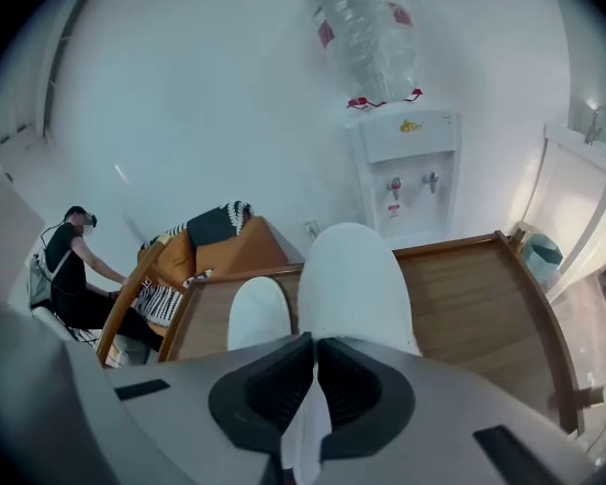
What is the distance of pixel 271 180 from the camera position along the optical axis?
0.777 metres

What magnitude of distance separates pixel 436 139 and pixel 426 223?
26.8 centimetres

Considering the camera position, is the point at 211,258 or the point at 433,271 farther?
the point at 211,258

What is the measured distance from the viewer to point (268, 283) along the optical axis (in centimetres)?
27.7

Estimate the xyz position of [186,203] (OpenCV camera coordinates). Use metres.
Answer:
(-0.779, -0.265, 0.984)

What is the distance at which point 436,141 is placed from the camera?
0.976 feet

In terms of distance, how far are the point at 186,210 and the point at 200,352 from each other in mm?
1086

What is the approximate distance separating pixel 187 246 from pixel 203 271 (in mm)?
235

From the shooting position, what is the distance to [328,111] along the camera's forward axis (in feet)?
1.746

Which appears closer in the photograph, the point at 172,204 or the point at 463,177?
the point at 463,177

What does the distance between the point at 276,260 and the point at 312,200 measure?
17.23 inches

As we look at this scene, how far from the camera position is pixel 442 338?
0.130 m

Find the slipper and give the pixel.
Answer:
[351, 283]

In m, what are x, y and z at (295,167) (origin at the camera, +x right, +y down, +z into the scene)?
(-0.035, -0.336, 0.710)

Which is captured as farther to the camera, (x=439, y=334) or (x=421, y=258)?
(x=421, y=258)

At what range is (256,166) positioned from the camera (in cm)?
74.1

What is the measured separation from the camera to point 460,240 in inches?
7.35

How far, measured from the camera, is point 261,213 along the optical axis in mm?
926
